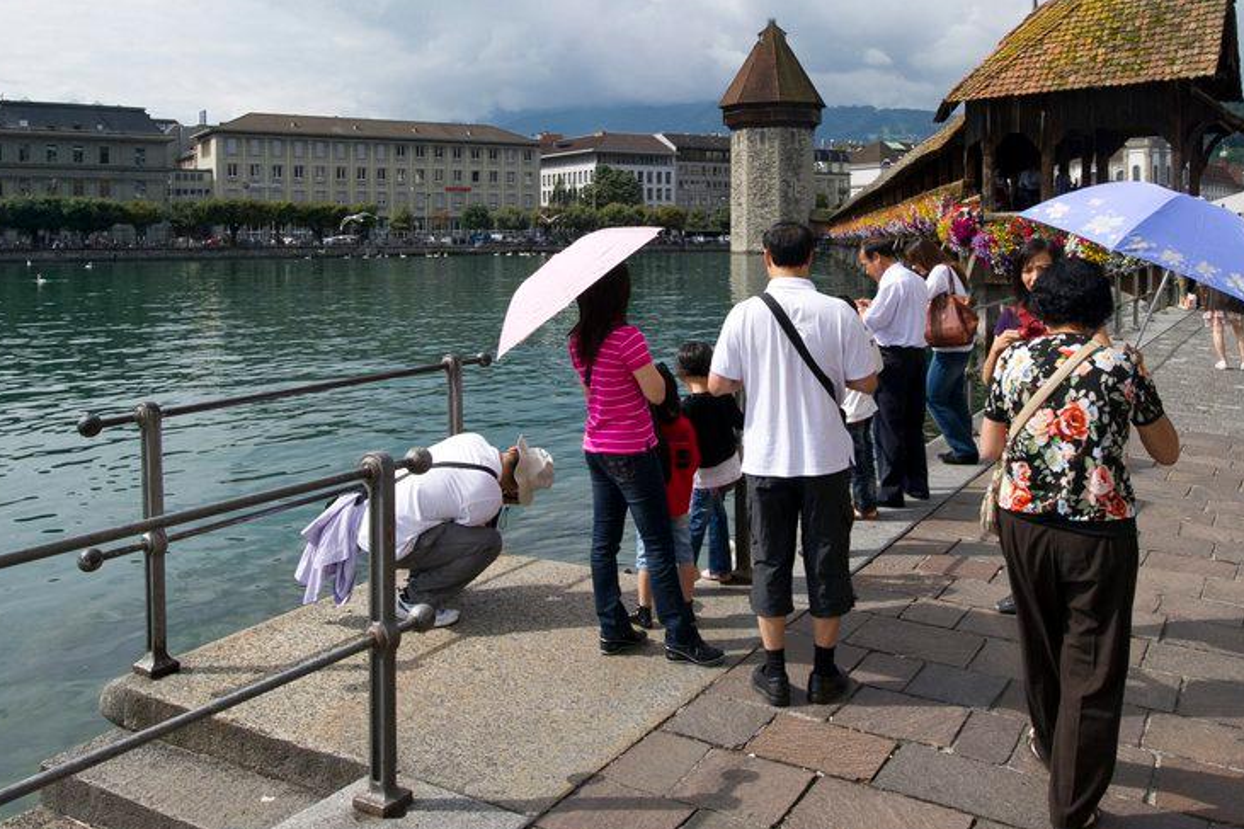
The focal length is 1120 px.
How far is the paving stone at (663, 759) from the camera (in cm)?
364.8
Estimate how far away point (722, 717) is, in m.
3.96
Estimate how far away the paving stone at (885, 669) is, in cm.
441.8
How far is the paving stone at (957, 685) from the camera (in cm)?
427.3
